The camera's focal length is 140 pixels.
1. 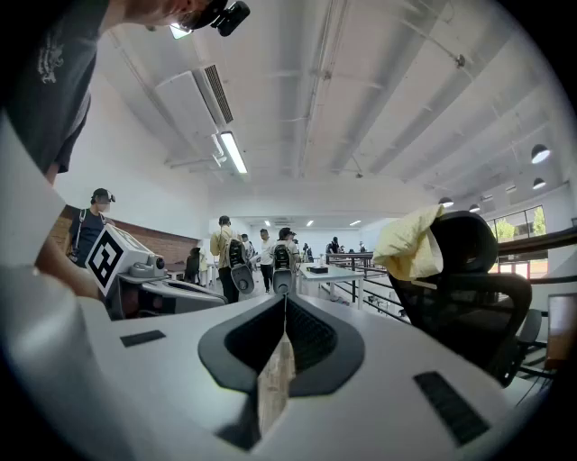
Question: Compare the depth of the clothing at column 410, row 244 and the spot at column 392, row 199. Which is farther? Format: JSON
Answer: {"result": "spot at column 392, row 199"}

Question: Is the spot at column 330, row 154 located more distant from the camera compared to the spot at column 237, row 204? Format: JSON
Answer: {"result": false}

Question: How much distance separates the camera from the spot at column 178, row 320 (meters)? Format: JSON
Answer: {"result_m": 0.05}

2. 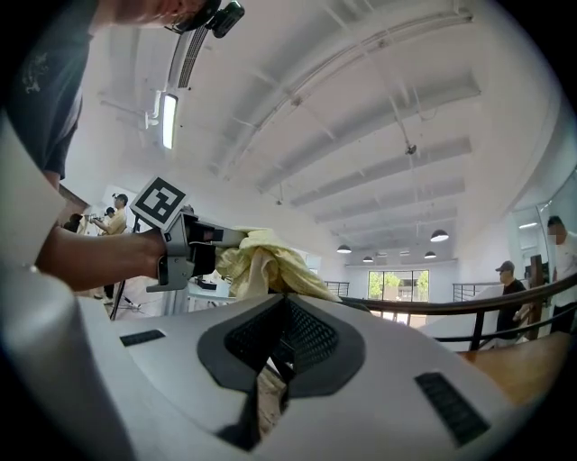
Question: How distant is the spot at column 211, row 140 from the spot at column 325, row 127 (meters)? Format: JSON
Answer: {"result_m": 2.43}

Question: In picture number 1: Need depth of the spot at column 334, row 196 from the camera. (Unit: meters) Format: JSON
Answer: {"result_m": 4.20}

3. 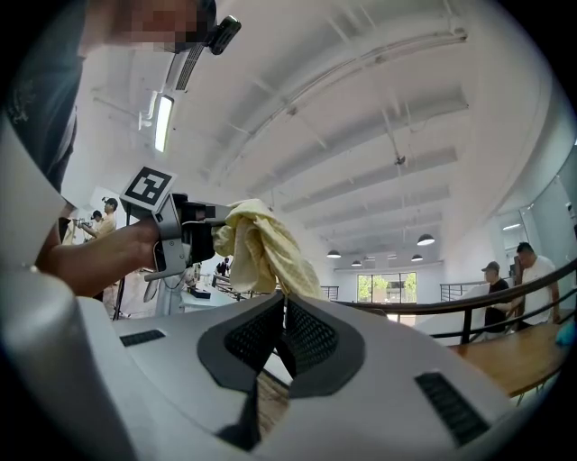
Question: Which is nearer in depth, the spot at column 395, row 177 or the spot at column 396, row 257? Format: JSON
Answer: {"result": "spot at column 395, row 177"}

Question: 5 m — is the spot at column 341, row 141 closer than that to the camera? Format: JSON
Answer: {"result": true}

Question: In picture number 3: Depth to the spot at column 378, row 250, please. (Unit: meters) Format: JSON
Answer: {"result_m": 5.80}

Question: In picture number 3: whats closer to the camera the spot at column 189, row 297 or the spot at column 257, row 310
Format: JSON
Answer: {"result": "spot at column 257, row 310"}

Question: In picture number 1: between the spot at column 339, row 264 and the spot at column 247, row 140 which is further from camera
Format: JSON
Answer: {"result": "spot at column 339, row 264"}

